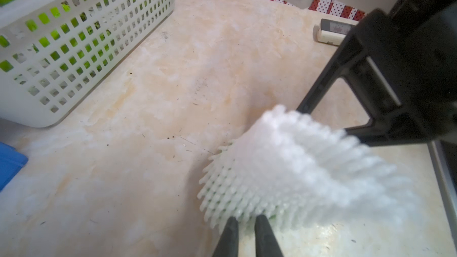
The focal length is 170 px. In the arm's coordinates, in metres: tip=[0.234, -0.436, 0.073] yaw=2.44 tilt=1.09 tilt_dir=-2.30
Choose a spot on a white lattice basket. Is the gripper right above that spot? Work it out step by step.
White lattice basket: pixel (64, 42)
Spot straight below the gripper: (243, 236)
Offset right in the image: about -0.170 m
Offset up in the image: about 0.141 m
Image right, in the arm's axes = (cos(yaw), sin(yaw)) = (cos(2.44), sin(2.44)) = (-0.764, 0.645)
Image up, in the arm's axes = (-sin(yaw), cos(yaw)) = (-0.645, -0.764)
Move = offset right * image right + offset up * image up = -0.170 * (-0.764, 0.645) + 0.141 * (-0.645, -0.764) = (0.039, -0.217) m
Goal = tip + move = (0.234, -0.436) + (0.039, -0.217) = (0.273, -0.653) m
Distance to move = sqrt(0.039^2 + (-0.217)^2) = 0.220 m
Lined up (within 0.02 m)? 0.220 >= 0.02, so no
